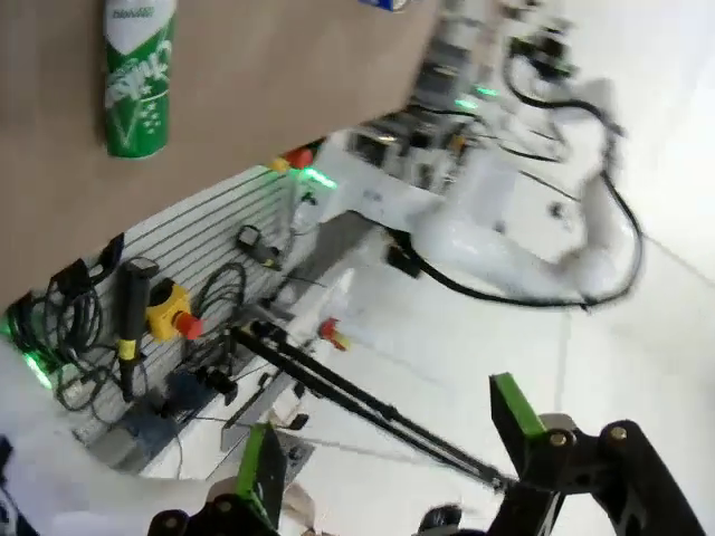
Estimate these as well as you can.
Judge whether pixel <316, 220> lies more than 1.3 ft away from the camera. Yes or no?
Yes.
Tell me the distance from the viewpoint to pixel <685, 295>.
10.3 ft.
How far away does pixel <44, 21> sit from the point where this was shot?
0.5 ft.
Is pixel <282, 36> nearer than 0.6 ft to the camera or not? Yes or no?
No.
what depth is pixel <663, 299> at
10.7 ft.
